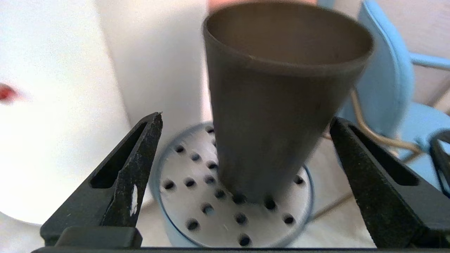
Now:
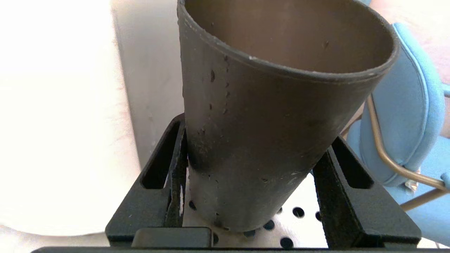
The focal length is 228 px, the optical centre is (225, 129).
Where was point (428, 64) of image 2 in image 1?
[396, 36]
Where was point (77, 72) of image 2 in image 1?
[79, 79]
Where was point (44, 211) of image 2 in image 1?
[58, 203]
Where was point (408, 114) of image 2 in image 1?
[382, 85]
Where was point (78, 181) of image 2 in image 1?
[86, 173]
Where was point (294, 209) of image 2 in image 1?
hidden
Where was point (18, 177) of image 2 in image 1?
[34, 175]
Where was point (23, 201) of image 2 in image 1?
[39, 197]
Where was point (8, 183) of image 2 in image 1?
[25, 181]
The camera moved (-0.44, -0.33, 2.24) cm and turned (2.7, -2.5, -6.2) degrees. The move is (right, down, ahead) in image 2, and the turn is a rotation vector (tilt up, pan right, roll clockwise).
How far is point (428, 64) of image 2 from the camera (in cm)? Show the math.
Same point in image 1: (396, 36)
Lens distortion: small
With the camera's turn undone = (396, 36) rotated by (-2.7, 2.5, 6.2) degrees = (418, 65)
Disparity in x = 418 - 428 = -10 px
Pixels from centre = 418 - 225 = 193 px
Depth = (focal length * move right - pixels from centre * move ahead) / disparity = (228 * (-0.44) - 193 * 2.24) / (-10) = (-100.32 - 432.32) / (-10) = -532.64 / (-10) = 53.3 cm
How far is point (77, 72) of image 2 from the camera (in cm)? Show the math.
Same point in image 1: (79, 79)
Lens distortion: small
With the camera's turn undone = (79, 79) rotated by (-2.7, 2.5, 6.2) degrees = (99, 77)
Disparity in x = 99 - 77 = 22 px
Pixels from centre = 99 - 225 = -126 px
Depth = (focal length * move right - pixels from centre * move ahead) / disparity = (228 * (-0.44) - (-126) * 2.24) / 22 = (-100.32 - (-282.24)) / 22 = 181.92 / 22 = 8.3 cm
